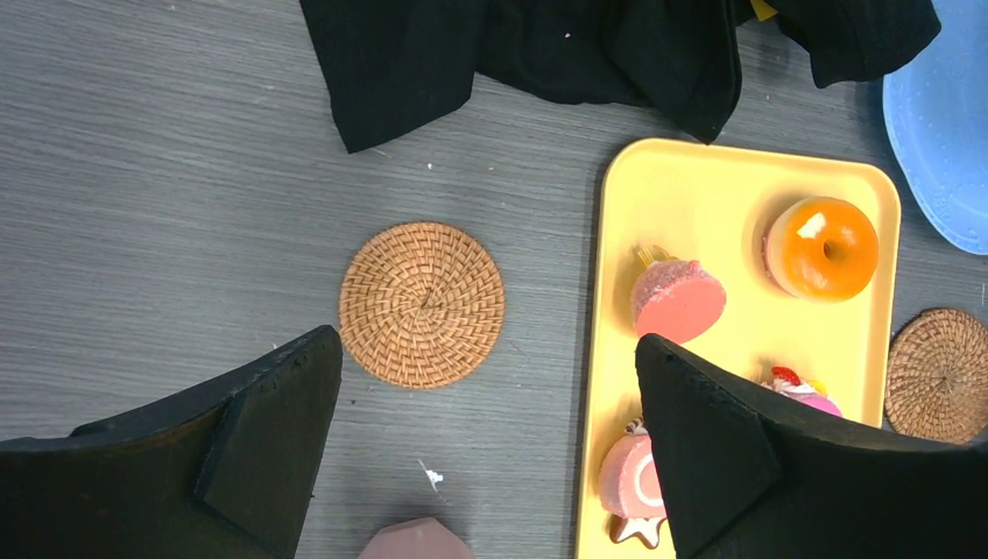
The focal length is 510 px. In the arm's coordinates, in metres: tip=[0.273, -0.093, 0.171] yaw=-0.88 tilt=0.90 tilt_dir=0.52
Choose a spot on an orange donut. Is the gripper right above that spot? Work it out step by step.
Orange donut: pixel (821, 243)
Spot straight below the gripper: (434, 315)
Gap right in the picture ~ 0.238 m
Gap up in the picture ~ 0.045 m
Picture right, in the arm's axes = (cos(yaw), sin(yaw)) = (cos(-0.88), sin(-0.88)) = (0.637, -0.771)
Picture up, in the arm's axes = (-sin(yaw), cos(yaw)) = (0.771, 0.637)
Move = gap right * picture right + gap up * picture up = 0.238 * (0.637, -0.771) + 0.045 * (0.771, 0.637) = (0.186, -0.155) m
Goal = tip + move = (0.273, -0.093) + (0.186, -0.155) = (0.459, -0.248) m
Distance to move = sqrt(0.186**2 + (-0.155)**2) = 0.242 m
Lined up (within 0.02 m)? 0.242 >= 0.02, so no
